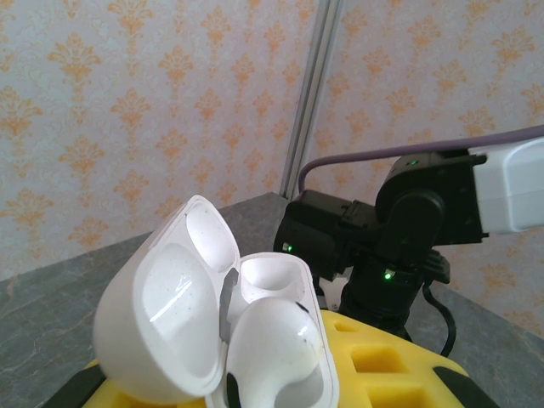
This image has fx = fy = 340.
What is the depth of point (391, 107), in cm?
66.4
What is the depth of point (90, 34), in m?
0.400
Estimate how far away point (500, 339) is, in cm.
51.6
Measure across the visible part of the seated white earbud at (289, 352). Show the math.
Physical size ≈ 1.6 cm
Edge pixels: (228, 352), (323, 352)
Apparent size = 323 − 228 = 95 px
